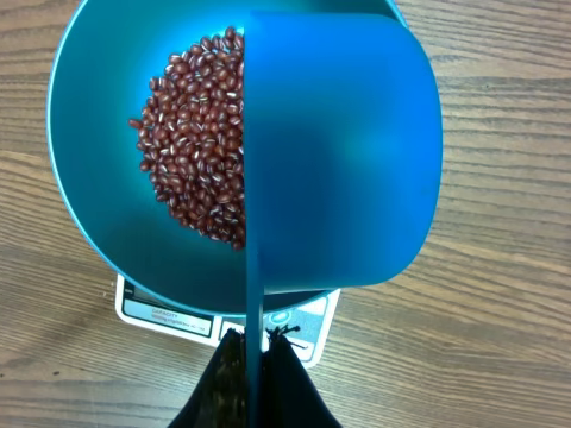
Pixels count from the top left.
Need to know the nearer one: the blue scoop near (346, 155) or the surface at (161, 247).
blue scoop near (346, 155)
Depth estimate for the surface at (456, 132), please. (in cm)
25.7
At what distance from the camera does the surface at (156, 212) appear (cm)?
21.4
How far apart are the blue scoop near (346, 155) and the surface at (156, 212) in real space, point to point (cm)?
15.3
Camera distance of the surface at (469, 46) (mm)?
248
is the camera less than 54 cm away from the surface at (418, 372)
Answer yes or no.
Yes.
